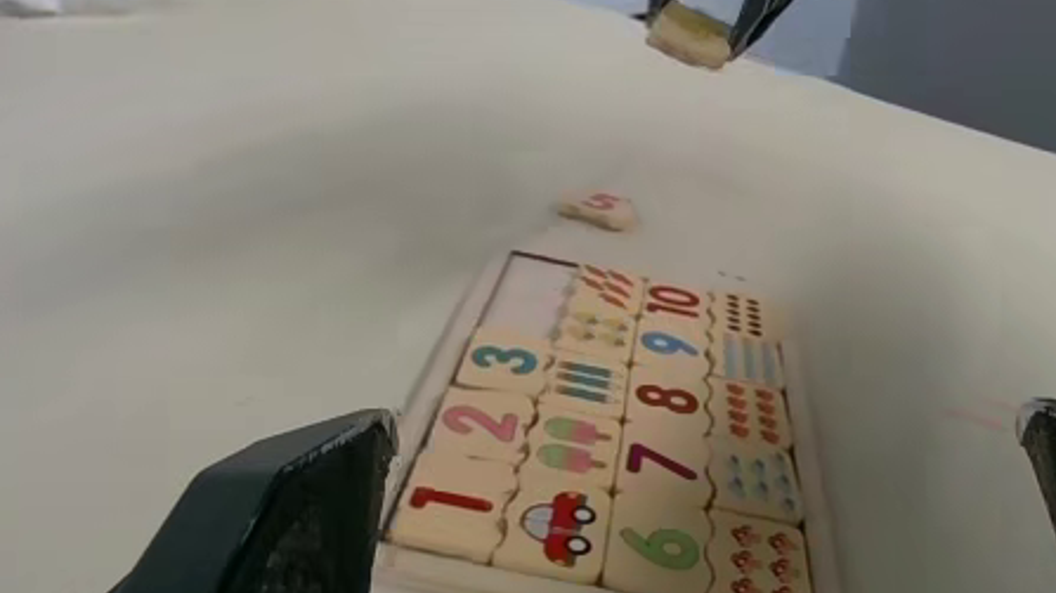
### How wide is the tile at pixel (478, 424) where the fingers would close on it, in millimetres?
27 millimeters.

